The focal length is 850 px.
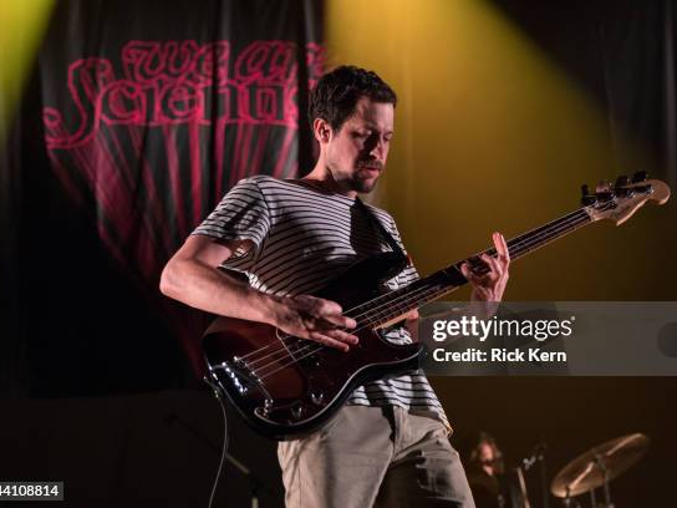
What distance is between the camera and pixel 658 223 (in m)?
4.25

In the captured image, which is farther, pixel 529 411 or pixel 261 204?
pixel 529 411

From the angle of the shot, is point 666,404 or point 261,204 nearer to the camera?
point 261,204

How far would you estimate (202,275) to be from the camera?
2067 millimetres

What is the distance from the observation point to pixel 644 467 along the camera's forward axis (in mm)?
4226

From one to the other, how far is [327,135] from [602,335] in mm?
2231

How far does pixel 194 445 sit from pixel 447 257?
157 centimetres

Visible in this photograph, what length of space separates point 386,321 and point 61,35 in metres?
2.97

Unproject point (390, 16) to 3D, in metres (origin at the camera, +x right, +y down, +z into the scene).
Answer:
(0.27, -1.23, 4.40)

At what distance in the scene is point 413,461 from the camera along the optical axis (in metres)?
2.08

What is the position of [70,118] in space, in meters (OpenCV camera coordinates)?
(-1.35, -0.68, 4.27)

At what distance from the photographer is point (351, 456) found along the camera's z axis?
1.97 m

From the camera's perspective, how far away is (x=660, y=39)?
171 inches

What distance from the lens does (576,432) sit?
14.2 ft

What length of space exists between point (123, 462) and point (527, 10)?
10.3 feet

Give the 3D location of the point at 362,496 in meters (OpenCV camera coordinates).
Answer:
(0.06, 0.56, 1.96)

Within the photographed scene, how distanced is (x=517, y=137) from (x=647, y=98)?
688 millimetres

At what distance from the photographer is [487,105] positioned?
4404 millimetres

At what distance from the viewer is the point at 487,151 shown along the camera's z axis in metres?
4.37

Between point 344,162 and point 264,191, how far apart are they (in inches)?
11.0
